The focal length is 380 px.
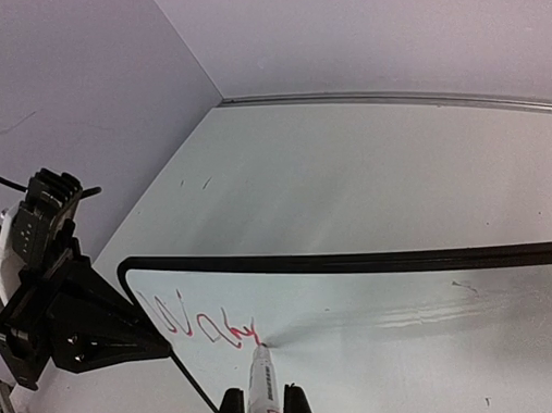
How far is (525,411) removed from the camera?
0.417ft

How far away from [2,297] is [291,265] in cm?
18.6

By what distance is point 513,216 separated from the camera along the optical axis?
319 millimetres

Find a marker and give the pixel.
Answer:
[259, 370]

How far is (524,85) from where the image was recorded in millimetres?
400

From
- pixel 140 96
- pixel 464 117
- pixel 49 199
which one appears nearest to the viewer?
pixel 49 199

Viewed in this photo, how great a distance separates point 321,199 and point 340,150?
85 mm

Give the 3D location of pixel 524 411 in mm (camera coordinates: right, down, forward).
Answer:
(114, 93, 128)

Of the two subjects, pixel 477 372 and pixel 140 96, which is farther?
pixel 140 96

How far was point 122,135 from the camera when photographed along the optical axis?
0.648 m

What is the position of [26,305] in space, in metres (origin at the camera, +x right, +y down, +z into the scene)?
(-0.151, 0.060, 0.188)

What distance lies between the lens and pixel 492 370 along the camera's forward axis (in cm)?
12.2

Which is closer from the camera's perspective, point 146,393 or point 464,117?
point 146,393

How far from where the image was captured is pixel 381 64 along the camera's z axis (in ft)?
1.685

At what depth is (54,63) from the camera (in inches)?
20.72

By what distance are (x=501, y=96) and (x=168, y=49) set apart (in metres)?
0.600

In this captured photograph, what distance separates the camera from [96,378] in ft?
1.419

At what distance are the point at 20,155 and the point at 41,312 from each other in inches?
17.71
